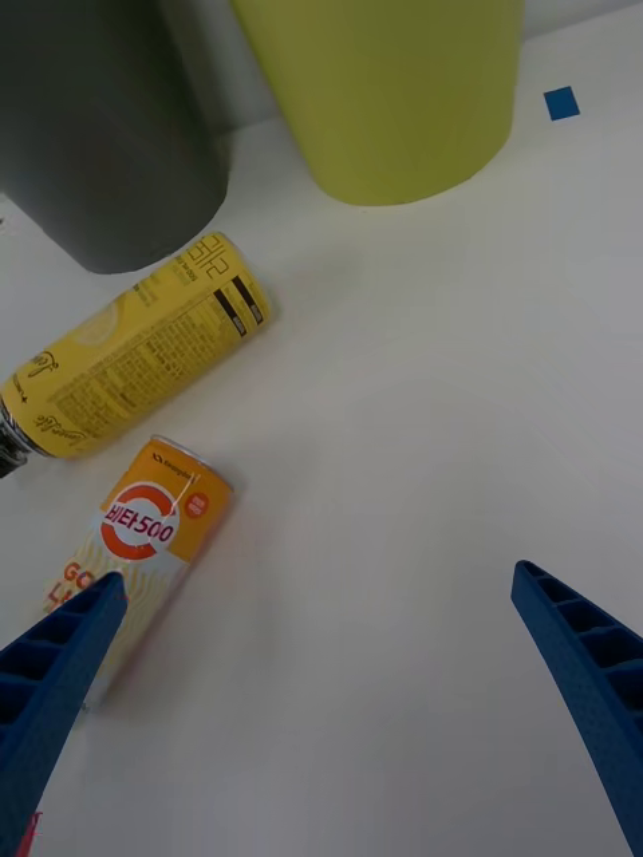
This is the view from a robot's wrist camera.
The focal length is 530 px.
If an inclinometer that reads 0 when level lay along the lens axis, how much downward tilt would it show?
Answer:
55°
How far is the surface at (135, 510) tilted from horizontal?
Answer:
14°
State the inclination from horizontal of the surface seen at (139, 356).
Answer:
60°
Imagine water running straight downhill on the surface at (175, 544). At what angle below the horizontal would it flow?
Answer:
81°
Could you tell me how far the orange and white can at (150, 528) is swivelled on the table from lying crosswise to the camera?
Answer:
59°
